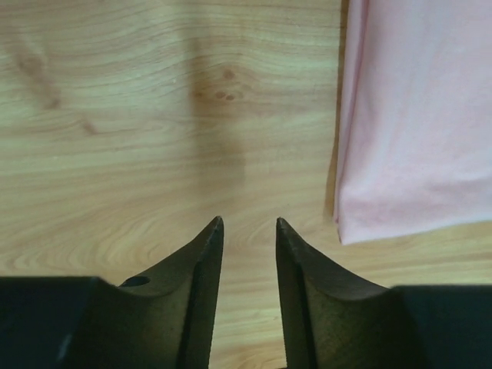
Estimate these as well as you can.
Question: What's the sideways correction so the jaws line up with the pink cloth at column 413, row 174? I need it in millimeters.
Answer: Right: 100 mm

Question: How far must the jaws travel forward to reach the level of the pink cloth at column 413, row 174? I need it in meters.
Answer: 0.043 m

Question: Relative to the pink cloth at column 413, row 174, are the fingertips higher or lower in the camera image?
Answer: Lower

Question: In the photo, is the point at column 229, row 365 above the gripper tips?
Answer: No

